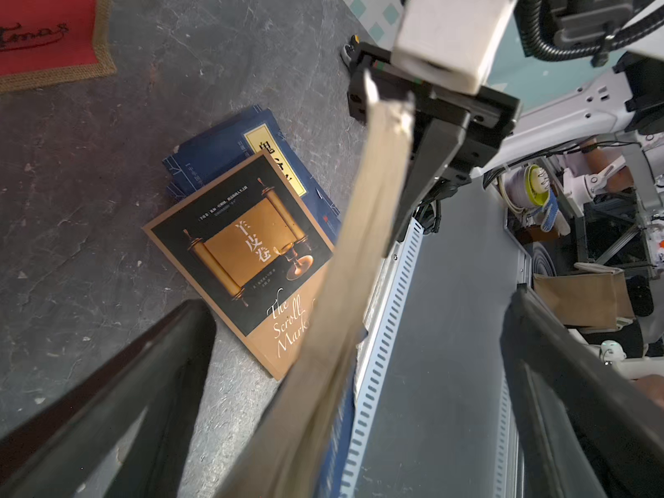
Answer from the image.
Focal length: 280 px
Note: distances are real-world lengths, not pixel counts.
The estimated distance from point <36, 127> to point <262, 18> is 0.309 meters.
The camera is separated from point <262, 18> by 0.416 meters.
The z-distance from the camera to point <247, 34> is 0.396 meters.
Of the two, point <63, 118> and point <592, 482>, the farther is point <63, 118>.
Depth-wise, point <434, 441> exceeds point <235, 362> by 0.133 meters.
